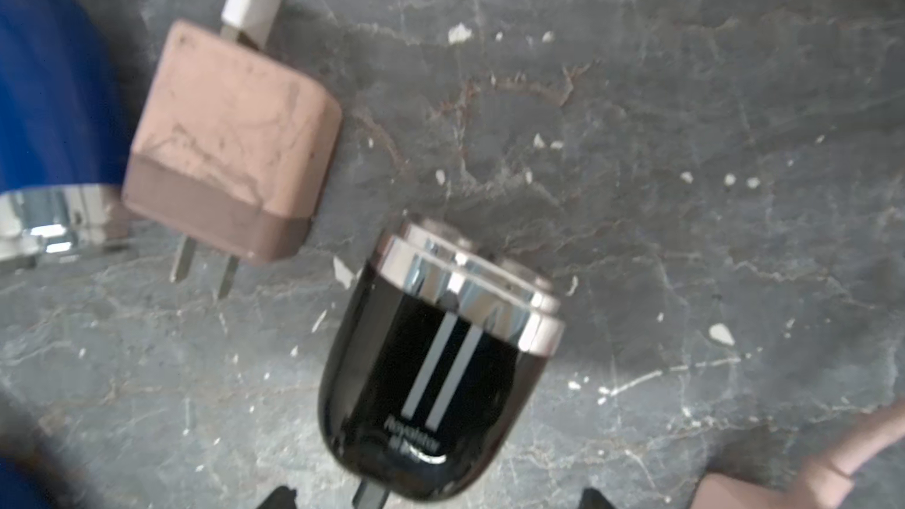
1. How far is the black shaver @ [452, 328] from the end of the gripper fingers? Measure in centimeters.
4.0 centimeters
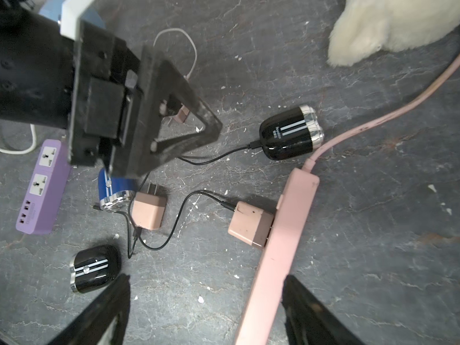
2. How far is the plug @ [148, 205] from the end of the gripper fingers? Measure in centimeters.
19.7 centimeters
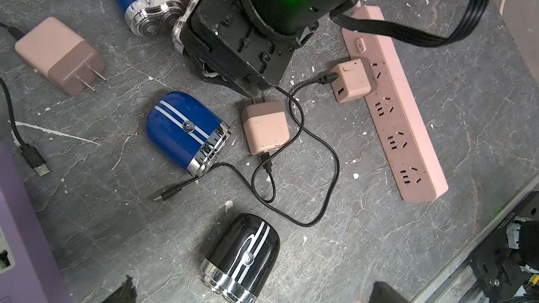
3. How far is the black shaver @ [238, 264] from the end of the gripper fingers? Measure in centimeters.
10.7 centimeters
